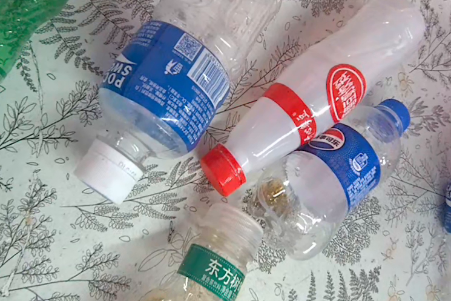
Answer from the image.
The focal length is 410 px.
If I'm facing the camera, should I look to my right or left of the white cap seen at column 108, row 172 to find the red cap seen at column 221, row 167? left
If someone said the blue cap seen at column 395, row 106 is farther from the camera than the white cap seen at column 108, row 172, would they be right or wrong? right
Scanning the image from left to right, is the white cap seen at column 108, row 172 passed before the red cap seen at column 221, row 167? yes
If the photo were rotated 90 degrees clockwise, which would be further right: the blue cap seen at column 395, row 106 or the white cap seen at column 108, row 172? the blue cap
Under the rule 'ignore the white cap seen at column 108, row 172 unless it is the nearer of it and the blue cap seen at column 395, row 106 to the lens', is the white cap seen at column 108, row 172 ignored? no
